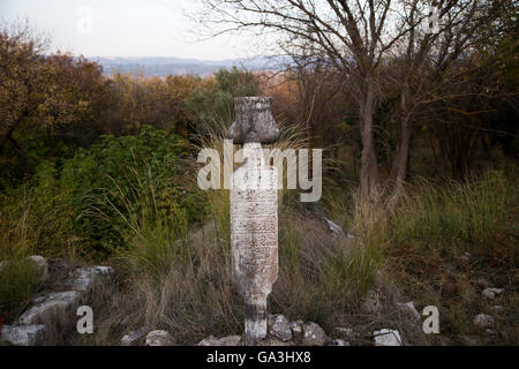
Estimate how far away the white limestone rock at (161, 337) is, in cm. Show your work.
Edge pixels: (145, 339), (174, 339)
Real span ≈ 20.7 cm
Apparent span = 174 - 145 = 29 px
Focal length ≈ 380 px
Depth = focal length * real span / apparent span = 380 * 20.7 / 29 = 271.2 cm
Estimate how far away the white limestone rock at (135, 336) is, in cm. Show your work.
Edge pixels: (120, 341), (146, 333)
Real span ≈ 19.9 cm
Apparent span = sqrt((146 - 120)^2 + (341 - 333)^2) = 27 px
Depth = focal length * real span / apparent span = 380 * 19.9 / 27 = 280.1 cm
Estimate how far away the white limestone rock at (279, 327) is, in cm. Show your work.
Edge pixels: (280, 314), (280, 340)
Real span ≈ 17.8 cm
Apparent span = 340 - 314 = 26 px
Depth = focal length * real span / apparent span = 380 * 17.8 / 26 = 260.2 cm
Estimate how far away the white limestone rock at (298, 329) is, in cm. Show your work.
Edge pixels: (297, 320), (297, 341)
Real span ≈ 14.7 cm
Apparent span = 341 - 320 = 21 px
Depth = focal length * real span / apparent span = 380 * 14.7 / 21 = 266.0 cm
